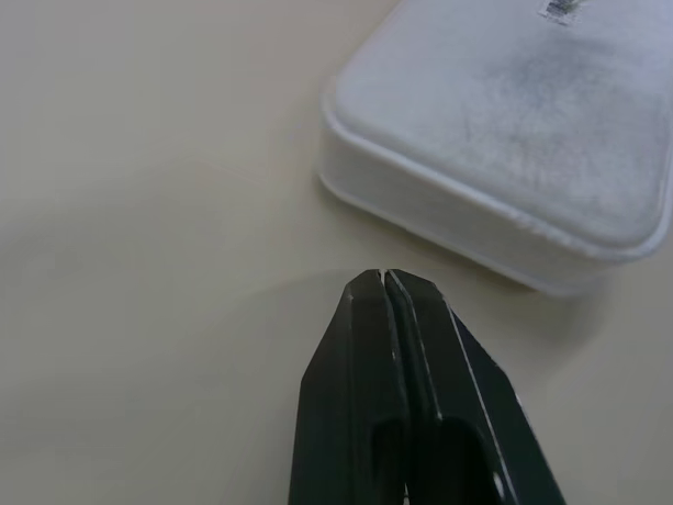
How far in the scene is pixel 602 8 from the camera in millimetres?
132

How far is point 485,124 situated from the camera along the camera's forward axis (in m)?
0.103

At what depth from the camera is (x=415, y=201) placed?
4.31 inches

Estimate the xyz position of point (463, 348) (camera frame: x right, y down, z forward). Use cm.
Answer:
(1.9, 1.5, 6.6)

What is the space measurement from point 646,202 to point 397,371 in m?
0.078

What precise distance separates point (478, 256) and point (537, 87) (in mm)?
46

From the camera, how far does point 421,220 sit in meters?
0.115

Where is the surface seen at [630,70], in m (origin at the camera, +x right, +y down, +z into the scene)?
(0.082, -0.051, 0.119)

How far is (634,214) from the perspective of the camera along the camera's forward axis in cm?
9.6

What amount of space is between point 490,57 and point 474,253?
5.3 cm

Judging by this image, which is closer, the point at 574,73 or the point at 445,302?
the point at 445,302

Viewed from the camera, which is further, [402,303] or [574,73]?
[574,73]

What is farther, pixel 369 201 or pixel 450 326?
pixel 369 201

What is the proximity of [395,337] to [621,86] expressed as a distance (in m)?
0.102

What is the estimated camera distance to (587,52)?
0.396ft

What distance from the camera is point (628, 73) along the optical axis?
4.67 inches

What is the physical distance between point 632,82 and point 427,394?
0.112 metres

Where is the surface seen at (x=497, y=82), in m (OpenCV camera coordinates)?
(0.041, -0.043, 0.110)

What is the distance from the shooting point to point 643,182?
3.96 inches

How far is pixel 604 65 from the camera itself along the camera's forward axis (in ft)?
0.390
